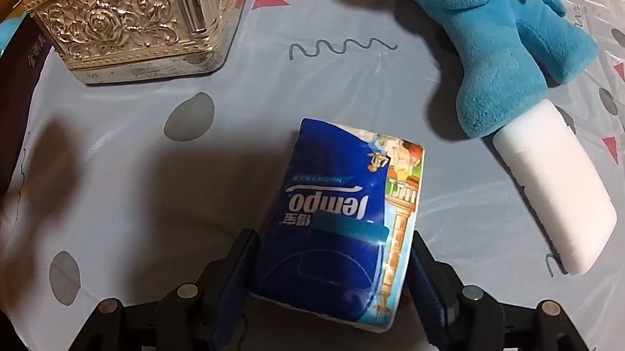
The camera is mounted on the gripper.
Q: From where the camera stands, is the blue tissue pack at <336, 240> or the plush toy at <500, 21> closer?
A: The blue tissue pack.
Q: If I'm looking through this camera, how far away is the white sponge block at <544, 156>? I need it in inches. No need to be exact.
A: Roughly 5 inches.
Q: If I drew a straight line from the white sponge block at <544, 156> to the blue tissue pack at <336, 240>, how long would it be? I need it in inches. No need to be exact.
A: Roughly 5 inches.
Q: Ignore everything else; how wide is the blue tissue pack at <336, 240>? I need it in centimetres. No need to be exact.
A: Roughly 5 centimetres.
